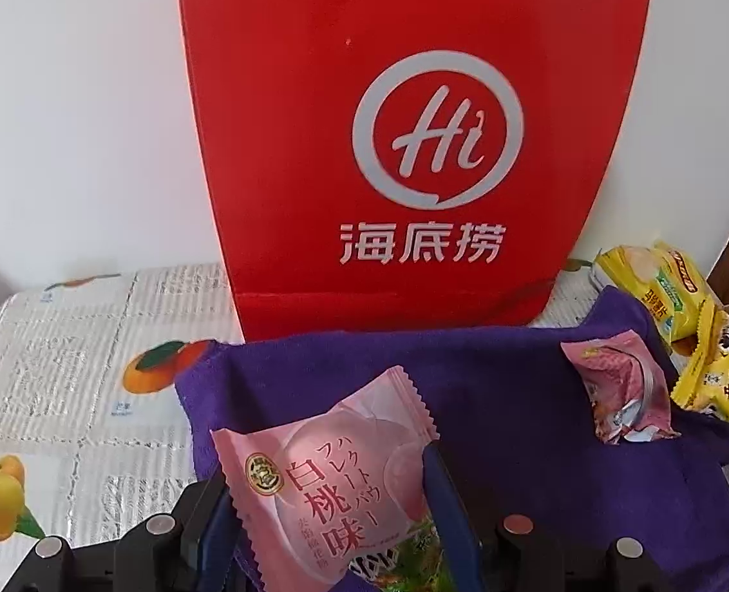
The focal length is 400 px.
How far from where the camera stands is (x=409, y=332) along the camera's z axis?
24.2 centimetres

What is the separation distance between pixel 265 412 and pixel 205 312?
0.119 meters

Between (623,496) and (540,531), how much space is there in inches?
7.84

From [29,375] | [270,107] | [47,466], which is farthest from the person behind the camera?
[29,375]

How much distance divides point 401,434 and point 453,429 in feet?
0.407

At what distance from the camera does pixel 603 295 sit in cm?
29.6

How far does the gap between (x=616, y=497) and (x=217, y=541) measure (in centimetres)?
24.6

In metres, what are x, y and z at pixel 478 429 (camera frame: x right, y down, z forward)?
(0.072, 0.081, 0.228)

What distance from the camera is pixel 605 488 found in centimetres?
19.9

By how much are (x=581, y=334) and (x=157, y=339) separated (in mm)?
313

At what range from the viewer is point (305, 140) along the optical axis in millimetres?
170

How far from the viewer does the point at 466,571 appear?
6.8 cm

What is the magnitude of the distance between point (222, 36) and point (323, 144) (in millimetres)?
69

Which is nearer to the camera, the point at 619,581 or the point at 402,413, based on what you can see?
the point at 619,581

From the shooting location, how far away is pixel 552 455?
217mm

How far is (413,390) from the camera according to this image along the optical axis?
12.9 centimetres

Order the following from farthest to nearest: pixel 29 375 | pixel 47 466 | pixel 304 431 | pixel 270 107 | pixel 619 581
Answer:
pixel 29 375, pixel 47 466, pixel 270 107, pixel 304 431, pixel 619 581

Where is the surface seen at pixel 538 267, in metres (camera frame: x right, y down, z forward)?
(0.115, -0.021, 0.245)

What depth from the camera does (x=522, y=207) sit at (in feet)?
0.686

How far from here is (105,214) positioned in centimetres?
28.6

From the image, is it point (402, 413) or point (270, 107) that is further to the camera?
point (270, 107)

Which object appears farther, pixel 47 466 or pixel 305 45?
pixel 47 466

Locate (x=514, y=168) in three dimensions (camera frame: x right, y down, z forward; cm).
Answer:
(7.9, -6.9, 19.1)
